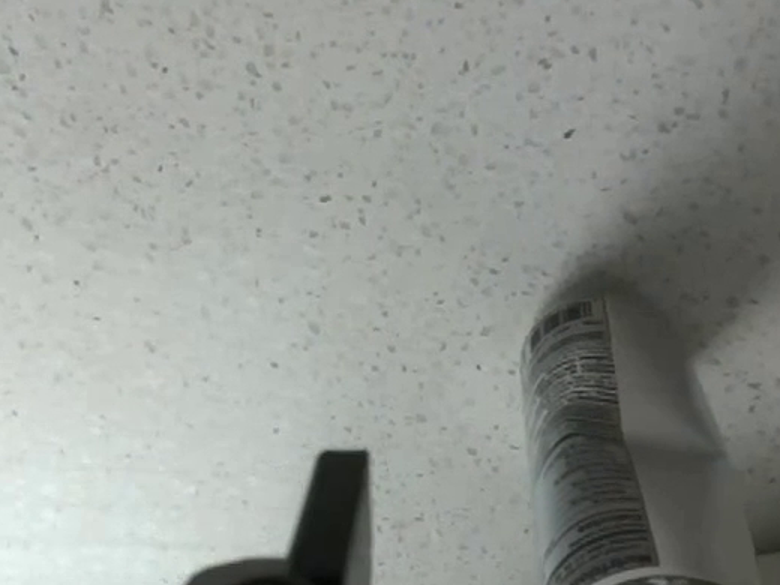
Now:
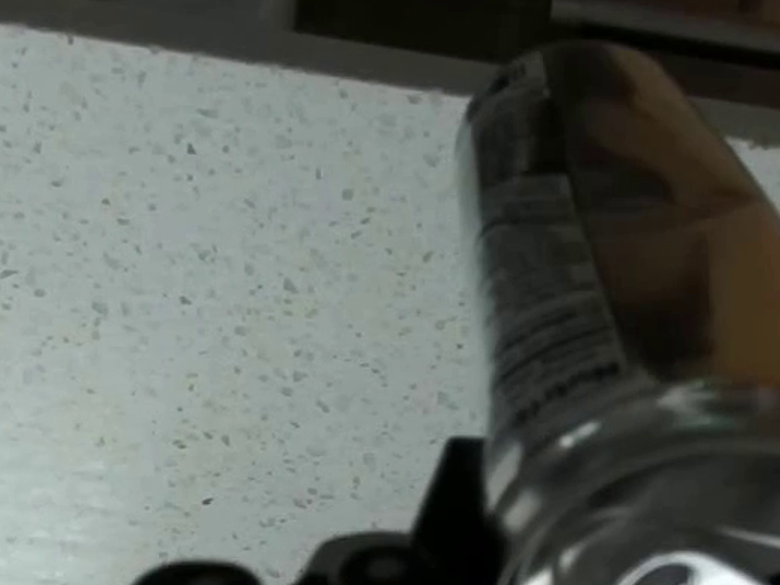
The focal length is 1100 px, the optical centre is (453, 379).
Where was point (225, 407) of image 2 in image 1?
[594, 11]
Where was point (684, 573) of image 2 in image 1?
moved
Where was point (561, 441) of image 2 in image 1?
moved
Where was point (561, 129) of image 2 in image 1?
moved
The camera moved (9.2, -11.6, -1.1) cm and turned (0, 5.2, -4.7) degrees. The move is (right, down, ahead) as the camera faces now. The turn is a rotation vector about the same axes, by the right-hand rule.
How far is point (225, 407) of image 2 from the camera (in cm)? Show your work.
In image 1: (594, 11)
Lens distortion: small
With the camera's turn undone = (594, 11) rotated by (0, -5.2, 4.7) degrees = (523, 23)
Parallax in y = 23 - 407 = -384 px
Pixels from centre = 23 - 379 = -356 px
Depth = (focal length × move down - pixels from centre × move ahead) / parallax = (1100 × (-11.6) - (-356) × (-1.1)) / (-384) = (-12760 - 391.6) / (-384) = -13151.6 / (-384) = 34.2 cm
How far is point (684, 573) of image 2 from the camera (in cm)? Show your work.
In image 1: it moved, so can't triangulate
Estimated depth ≈ 14.0 cm
